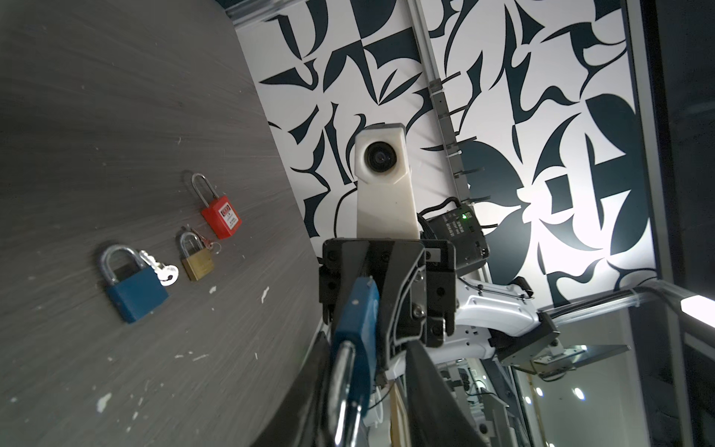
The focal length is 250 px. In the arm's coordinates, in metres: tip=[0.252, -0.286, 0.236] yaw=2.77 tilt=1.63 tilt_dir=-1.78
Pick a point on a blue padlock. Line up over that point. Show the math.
Blue padlock: at (137, 294)
Going straight down, the gripper lands: left of the image
Offset right in the image ≈ -0.022 m, ignoring height (the point only appears right of the landing spot because of the viewpoint)
Offset up in the image ≈ 0.119 m
Image right, in the arm's axes = (cos(yaw), sin(yaw)) = (cos(2.77), sin(2.77)) = (-0.932, 0.363)
Image up, in the arm's axes = (-sin(yaw), cos(yaw)) = (-0.363, -0.932)
Move = offset right × image right + offset up × image up = -0.022 × (-0.932, 0.363) + 0.119 × (-0.363, -0.932) = (-0.023, -0.119) m
Target = tip + move = (0.252, -0.286) + (-0.023, -0.119) = (0.229, -0.405) m
Distance to move = √((-0.023)² + (-0.119)²) = 0.121 m
Lined up before moving (within 0.02 m)? 0.121 ≥ 0.02, so no
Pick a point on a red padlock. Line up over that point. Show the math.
Red padlock: at (219, 215)
Going straight down, the gripper lands: left of the image
Offset right in the image ≈ -0.047 m, ignoring height (the point only appears right of the landing spot because of the viewpoint)
Offset up in the image ≈ 0.254 m
Image right, in the arm's axes = (cos(yaw), sin(yaw)) = (cos(2.77), sin(2.77)) = (-0.932, 0.363)
Image up, in the arm's axes = (-sin(yaw), cos(yaw)) = (-0.363, -0.932)
Move = offset right × image right + offset up × image up = -0.047 × (-0.932, 0.363) + 0.254 × (-0.363, -0.932) = (-0.048, -0.254) m
Target = tip + move = (0.252, -0.286) + (-0.048, -0.254) = (0.204, -0.540) m
Distance to move = √((-0.048)² + (-0.254)²) = 0.258 m
Lined up before moving (within 0.02 m)? 0.258 ≥ 0.02, so no
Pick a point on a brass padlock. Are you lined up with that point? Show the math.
Brass padlock: at (197, 263)
Going straight down, the gripper lands: left of the image
Offset right in the image ≈ -0.012 m, ignoring height (the point only appears right of the landing spot because of the viewpoint)
Offset up in the image ≈ 0.195 m
Image right, in the arm's axes = (cos(yaw), sin(yaw)) = (cos(2.77), sin(2.77)) = (-0.932, 0.363)
Image up, in the arm's axes = (-sin(yaw), cos(yaw)) = (-0.363, -0.932)
Move = offset right × image right + offset up × image up = -0.012 × (-0.932, 0.363) + 0.195 × (-0.363, -0.932) = (-0.060, -0.186) m
Target = tip + move = (0.252, -0.286) + (-0.060, -0.186) = (0.192, -0.472) m
Distance to move = √((-0.060)² + (-0.186)²) = 0.195 m
Lined up (within 0.02 m)? 0.195 ≥ 0.02, so no
